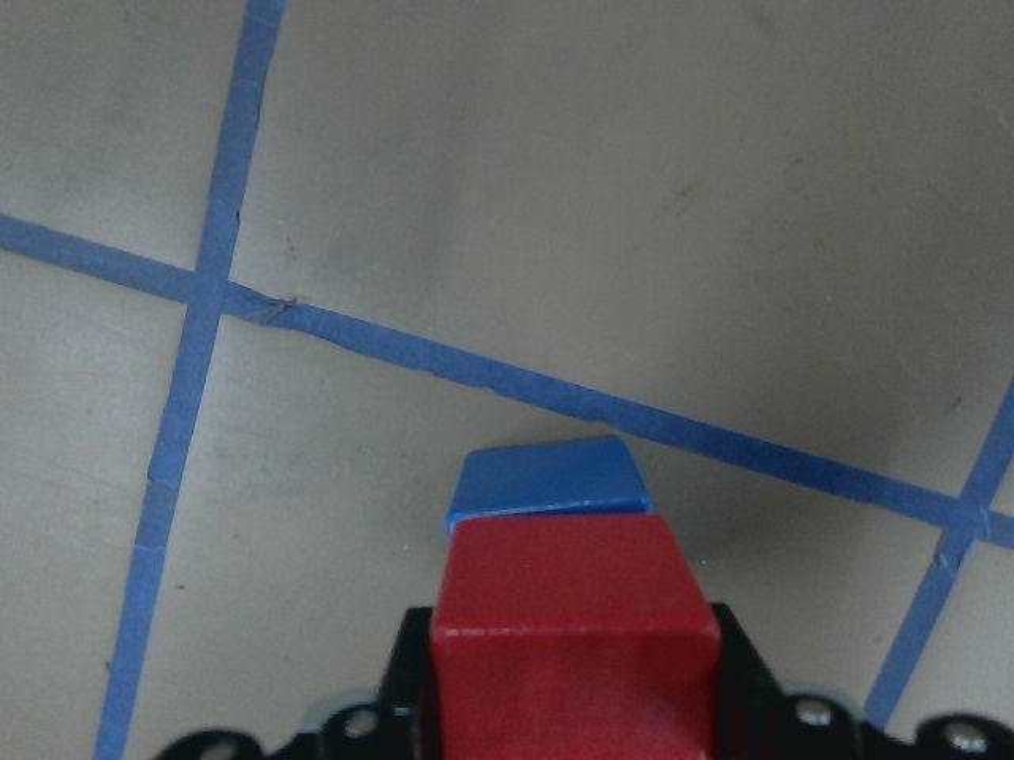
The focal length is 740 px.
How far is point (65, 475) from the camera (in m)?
0.226
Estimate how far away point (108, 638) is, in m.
0.237
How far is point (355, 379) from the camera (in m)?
0.217
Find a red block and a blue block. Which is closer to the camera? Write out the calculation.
Red block: at (575, 632), depth ≈ 12.2 cm
Blue block: at (575, 475), depth ≈ 19.1 cm
Depths: 12.2 < 19.1
Closer: red block
